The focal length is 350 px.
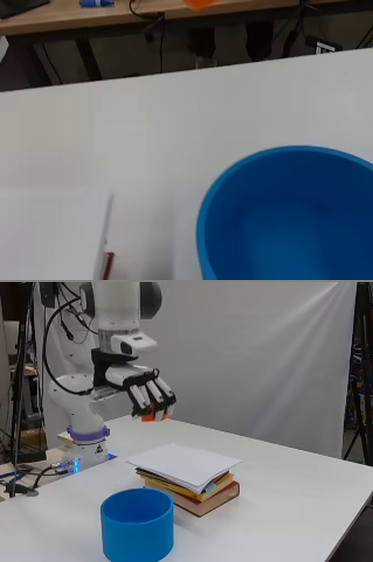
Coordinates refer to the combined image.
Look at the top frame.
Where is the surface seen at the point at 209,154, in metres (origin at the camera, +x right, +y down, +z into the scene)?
(0.027, 0.019, 0.452)

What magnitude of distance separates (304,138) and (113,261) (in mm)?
273

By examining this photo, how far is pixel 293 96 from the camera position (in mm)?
509

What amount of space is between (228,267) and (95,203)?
12.8 cm

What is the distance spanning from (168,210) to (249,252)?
0.357 feet

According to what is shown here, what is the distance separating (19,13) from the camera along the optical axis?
3.656 ft

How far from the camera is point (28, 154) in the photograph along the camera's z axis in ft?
1.61

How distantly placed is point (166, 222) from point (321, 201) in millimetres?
164

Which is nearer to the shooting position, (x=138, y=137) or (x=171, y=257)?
(x=171, y=257)

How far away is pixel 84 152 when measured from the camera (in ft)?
1.58

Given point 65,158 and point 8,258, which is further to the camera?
point 65,158

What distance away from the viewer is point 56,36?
1.11m

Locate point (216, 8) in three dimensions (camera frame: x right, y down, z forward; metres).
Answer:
(0.081, -0.379, 1.025)

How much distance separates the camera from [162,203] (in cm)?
41.0

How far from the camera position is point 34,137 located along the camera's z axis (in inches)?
20.19

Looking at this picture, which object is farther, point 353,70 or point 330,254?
point 353,70

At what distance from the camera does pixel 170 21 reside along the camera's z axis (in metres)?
1.06

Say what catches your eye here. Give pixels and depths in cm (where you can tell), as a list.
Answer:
- cube (201,3)
- wooden bench (86,18): 105.2 cm
- bowl (292,216): 34.3 cm
